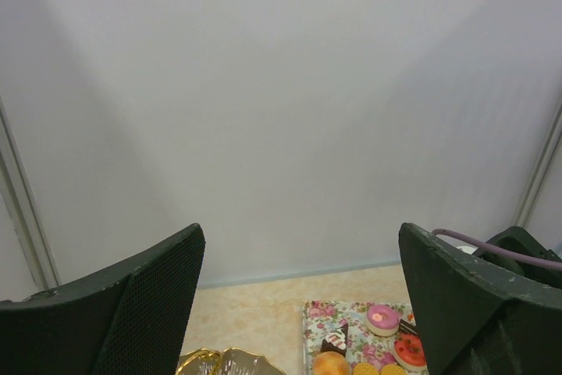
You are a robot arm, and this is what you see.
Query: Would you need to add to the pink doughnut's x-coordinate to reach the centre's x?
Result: no
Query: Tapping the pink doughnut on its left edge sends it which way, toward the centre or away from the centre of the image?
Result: away from the centre
